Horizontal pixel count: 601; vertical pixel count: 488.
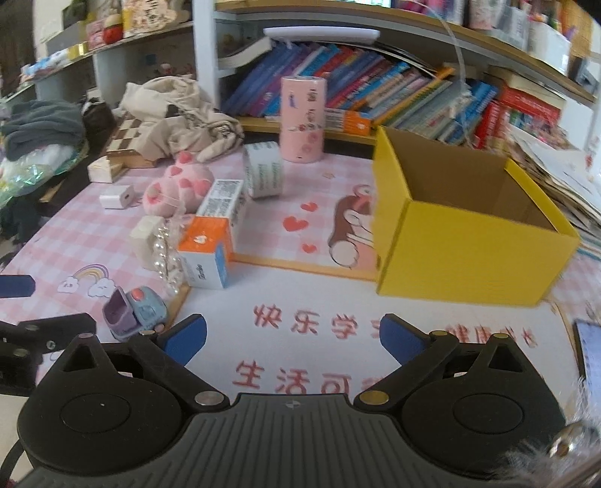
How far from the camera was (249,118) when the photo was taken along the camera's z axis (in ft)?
2.021

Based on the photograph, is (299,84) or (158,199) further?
(299,84)

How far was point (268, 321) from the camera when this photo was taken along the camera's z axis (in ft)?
0.859

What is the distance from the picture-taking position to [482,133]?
20.39 inches

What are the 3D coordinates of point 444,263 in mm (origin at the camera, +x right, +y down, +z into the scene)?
(147, 12, 242)

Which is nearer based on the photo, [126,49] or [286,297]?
[286,297]

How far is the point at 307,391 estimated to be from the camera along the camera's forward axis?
0.210 m

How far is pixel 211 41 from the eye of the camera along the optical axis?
44.3 cm

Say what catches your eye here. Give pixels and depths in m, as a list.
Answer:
- empty yellow box (462, 247): 0.225 m
- orange-and-white carton (212, 240): 0.267 m
- white mat (319, 300): 0.281 m

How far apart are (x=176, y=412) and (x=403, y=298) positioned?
27.8 centimetres

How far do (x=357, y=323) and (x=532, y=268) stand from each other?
21.1cm

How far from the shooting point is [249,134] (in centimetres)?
61.9

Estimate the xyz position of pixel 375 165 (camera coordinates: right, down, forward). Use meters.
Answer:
(0.123, -0.125, 0.387)

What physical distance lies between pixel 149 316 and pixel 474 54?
0.871 m

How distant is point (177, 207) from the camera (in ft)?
1.156

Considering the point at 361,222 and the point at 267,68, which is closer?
the point at 361,222

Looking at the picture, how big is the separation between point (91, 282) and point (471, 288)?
17.63 inches

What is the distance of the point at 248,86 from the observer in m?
0.581
